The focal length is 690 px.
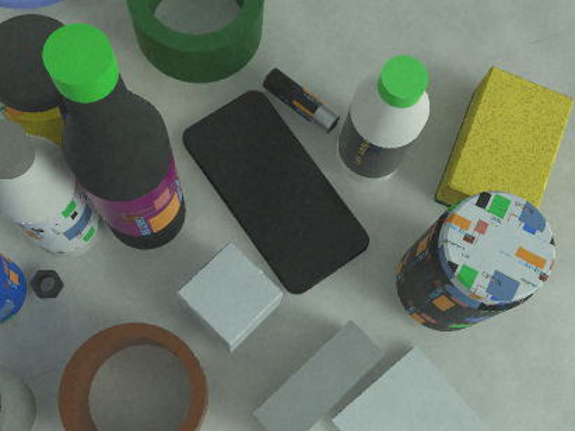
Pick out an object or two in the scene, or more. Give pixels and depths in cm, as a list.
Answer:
- bottle [384,121]: 45.5 cm
- sponge [505,140]: 52.3 cm

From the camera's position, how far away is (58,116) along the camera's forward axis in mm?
448

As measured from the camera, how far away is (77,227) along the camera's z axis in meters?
0.469

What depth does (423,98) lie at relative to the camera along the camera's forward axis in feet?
1.501

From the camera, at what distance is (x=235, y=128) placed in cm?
54.5

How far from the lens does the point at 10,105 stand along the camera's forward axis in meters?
0.436

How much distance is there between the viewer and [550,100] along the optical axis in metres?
0.536
